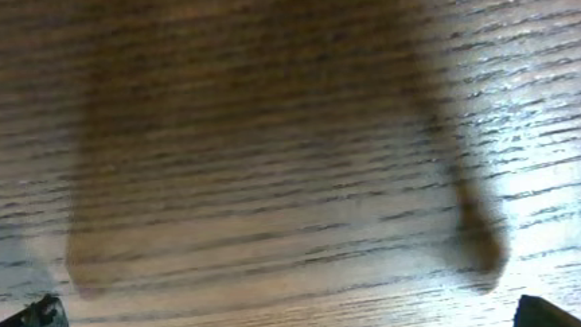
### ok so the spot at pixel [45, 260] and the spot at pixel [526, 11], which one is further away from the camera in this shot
The spot at pixel [45, 260]

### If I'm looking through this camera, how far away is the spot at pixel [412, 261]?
98 millimetres

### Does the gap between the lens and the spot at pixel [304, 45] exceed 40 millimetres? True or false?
True

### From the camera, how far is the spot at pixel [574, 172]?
87 millimetres

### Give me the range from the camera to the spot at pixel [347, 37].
71 millimetres

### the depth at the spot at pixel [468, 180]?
87 millimetres

